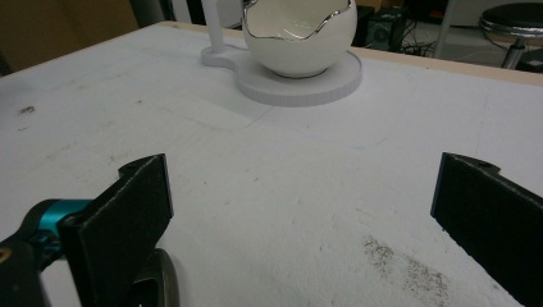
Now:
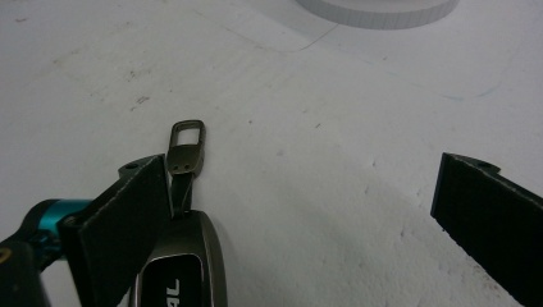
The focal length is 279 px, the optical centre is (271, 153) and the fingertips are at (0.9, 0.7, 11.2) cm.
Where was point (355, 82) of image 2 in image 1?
[285, 145]
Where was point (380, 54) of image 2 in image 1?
[305, 123]
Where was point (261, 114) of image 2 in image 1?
[213, 176]
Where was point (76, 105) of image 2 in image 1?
[64, 187]
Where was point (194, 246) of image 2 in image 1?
[153, 271]
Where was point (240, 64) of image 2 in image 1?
[198, 142]
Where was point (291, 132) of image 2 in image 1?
[236, 186]
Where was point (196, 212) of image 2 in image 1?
[157, 250]
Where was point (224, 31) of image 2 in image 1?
[186, 120]
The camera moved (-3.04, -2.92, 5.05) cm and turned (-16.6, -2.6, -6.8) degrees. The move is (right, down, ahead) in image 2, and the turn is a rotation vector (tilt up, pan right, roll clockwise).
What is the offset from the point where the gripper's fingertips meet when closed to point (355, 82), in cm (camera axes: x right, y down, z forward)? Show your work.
In image 1: (285, 145)
Lens distortion: small
With the camera's turn undone = (285, 145) rotated by (16.6, 2.6, 6.8) degrees = (305, 64)
Shift in x = 305 - 355 = -50 px
Pixels from centre = 305 - 271 = 34 px
Depth = (focal length · move right - pixels from centre · move ahead) / shift = (279 · (-3.04) - 34 · 5.05) / (-50) = (-848.16 - 171.7) / (-50) = -1019.86 / (-50) = 20.4 cm
Right of the camera = (x - centre x) · depth / focal length = (355 - 271) · 20.4 / 279 = 6.1 cm
Down from the camera = (y - centre y) · depth / focal length = (82 - 153) · 20.4 / 279 = -5.2 cm
From the fingertips = (right, down, depth) - fingertips = (6.1, -5.2, 20.4) - (0.9, 0.7, 11.2) = (5.2, -5.9, 9.2) cm
Between the fingers? no
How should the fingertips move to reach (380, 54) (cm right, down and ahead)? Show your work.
In image 1: (305, 123)
Lens distortion: small
With the camera's turn undone = (305, 123) rotated by (16.6, 2.6, 6.8) degrees = (330, 41)
Shift in x = 330 - 380 = -50 px
Pixels from centre = 330 - 271 = 59 px
Depth = (focal length · move right - pixels from centre · move ahead) / shift = (279 · (-3.04) - 59 · 5.05) / (-50) = (-848.16 - 297.95) / (-50) = -1146.11 / (-50) = 22.9 cm
Right of the camera = (x - centre x) · depth / focal length = (380 - 271) · 22.9 / 279 = 8.9 cm
Down from the camera = (y - centre y) · depth / focal length = (54 - 153) · 22.9 / 279 = -8.1 cm
From the fingertips = (right, down, depth) - fingertips = (8.9, -8.1, 22.9) - (0.9, 0.7, 11.2) = (8.0, -8.8, 11.7) cm
Between the fingers? no
